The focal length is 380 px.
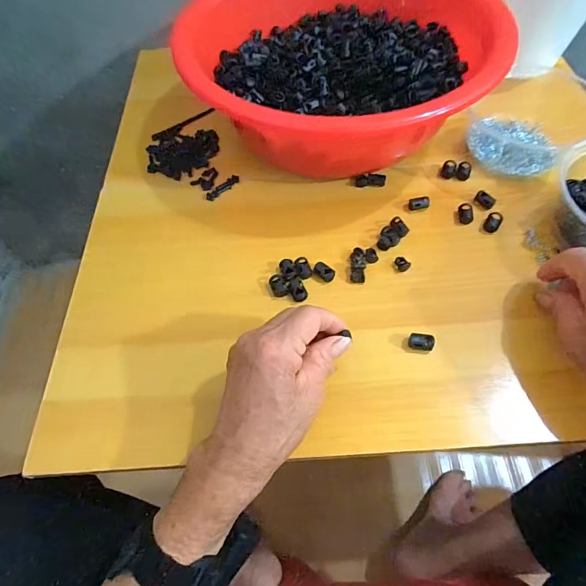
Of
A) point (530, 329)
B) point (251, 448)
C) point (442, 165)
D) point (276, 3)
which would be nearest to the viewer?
point (251, 448)

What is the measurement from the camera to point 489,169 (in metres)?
0.412

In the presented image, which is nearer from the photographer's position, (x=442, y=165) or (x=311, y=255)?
(x=311, y=255)

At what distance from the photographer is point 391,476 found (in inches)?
27.70

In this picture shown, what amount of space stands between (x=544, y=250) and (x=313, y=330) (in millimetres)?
251

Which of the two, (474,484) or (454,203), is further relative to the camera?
(474,484)

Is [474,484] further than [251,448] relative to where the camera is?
Yes

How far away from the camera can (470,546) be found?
1.753 feet

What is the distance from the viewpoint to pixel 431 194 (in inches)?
15.98

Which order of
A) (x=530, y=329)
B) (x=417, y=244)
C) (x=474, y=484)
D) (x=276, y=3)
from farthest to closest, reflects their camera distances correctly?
(x=474, y=484), (x=276, y=3), (x=417, y=244), (x=530, y=329)

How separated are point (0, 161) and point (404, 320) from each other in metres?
0.959

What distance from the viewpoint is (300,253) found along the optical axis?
1.236ft

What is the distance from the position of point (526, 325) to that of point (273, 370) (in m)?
0.231

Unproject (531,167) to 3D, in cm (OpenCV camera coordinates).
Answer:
(24.9, -13.1, 40.1)

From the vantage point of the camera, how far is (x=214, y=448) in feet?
0.782

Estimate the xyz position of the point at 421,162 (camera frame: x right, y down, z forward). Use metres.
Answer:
(0.145, -0.147, 0.434)

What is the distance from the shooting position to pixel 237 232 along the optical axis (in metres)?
0.398

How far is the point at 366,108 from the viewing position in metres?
0.429

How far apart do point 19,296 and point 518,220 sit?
115.2 centimetres

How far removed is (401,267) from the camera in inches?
14.33

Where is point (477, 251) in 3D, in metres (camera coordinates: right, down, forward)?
(0.178, -0.040, 0.372)

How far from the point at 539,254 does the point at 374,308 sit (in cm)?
16.6

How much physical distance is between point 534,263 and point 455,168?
5.22 inches
